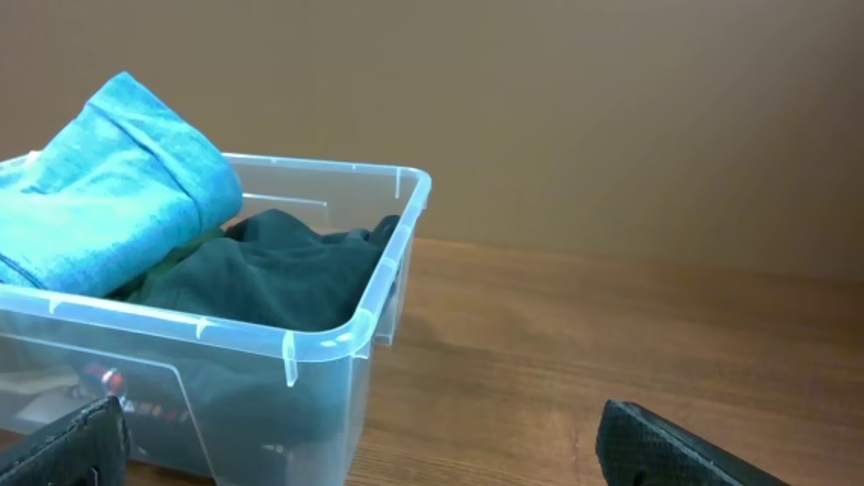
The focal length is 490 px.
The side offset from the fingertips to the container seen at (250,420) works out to 6 centimetres left.
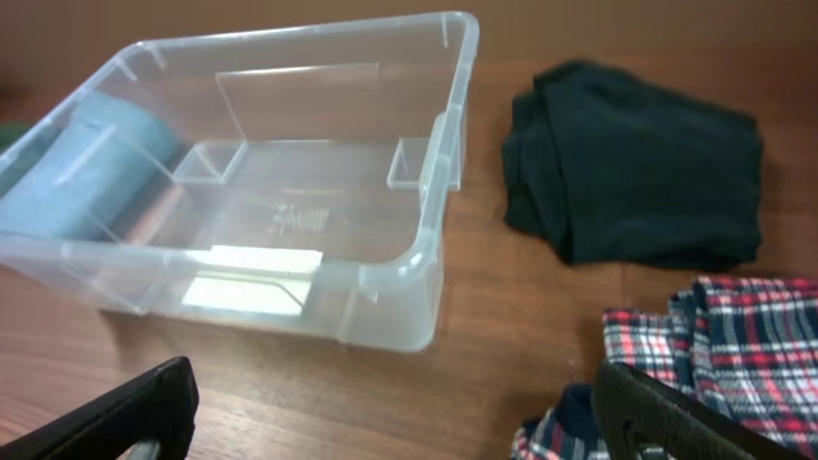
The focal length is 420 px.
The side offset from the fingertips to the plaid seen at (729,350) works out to 19 centimetres right.
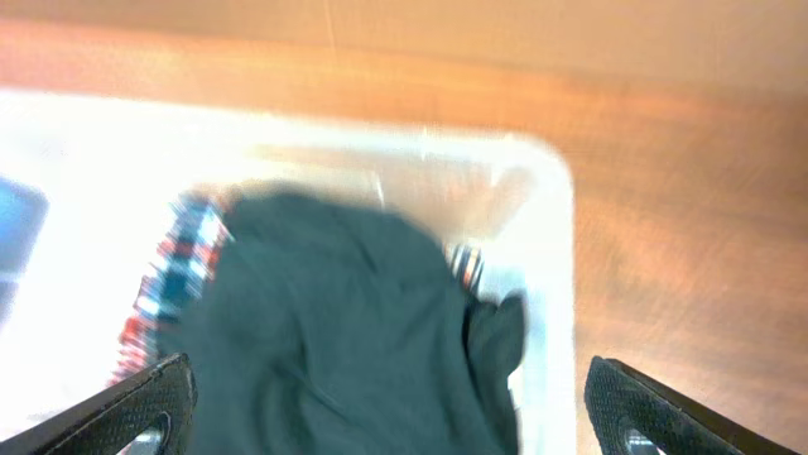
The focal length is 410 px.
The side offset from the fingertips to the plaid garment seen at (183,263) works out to 14 centimetres left.
